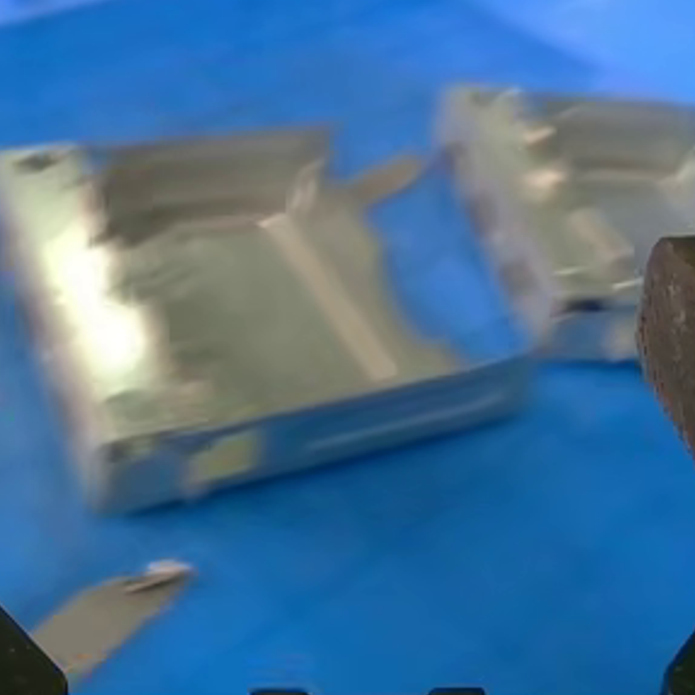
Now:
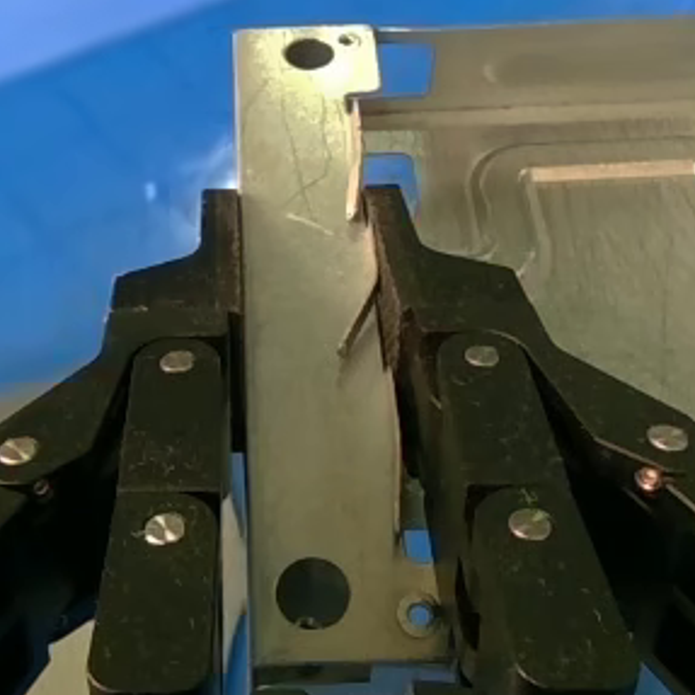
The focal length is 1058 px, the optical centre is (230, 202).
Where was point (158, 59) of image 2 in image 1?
out of view
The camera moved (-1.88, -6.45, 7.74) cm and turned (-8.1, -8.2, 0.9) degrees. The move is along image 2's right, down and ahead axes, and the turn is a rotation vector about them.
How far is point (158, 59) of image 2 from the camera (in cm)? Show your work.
Same point in image 1: out of view, so can't triangulate
Estimated depth: about 31.8 cm
